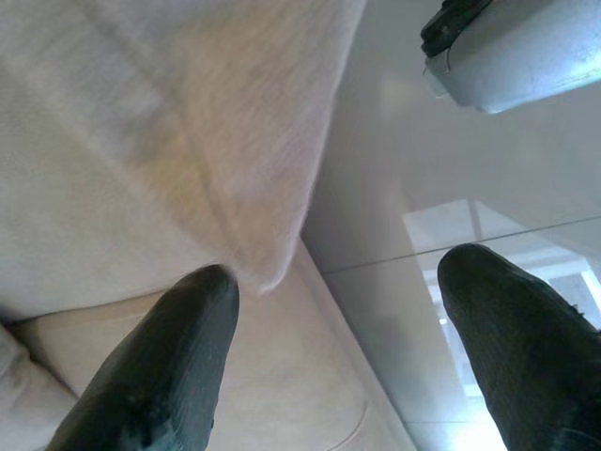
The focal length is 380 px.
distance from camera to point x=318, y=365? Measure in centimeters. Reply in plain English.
Relative to the camera, point x=318, y=365 sits at a depth of 48.3 cm.

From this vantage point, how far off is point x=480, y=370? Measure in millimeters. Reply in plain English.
In camera coordinates, point x=480, y=370 has a depth of 81 mm.

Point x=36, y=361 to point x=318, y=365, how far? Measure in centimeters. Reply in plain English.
The estimated distance from point x=318, y=365 to point x=36, y=361 is 36.3 cm.

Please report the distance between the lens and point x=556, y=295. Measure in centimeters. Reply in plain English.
Relative to the camera, point x=556, y=295 sits at a depth of 7.2 cm.

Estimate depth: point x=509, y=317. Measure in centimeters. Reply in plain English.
The range from the camera to point x=509, y=317 is 7.3 cm.

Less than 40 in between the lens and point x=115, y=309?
Yes.

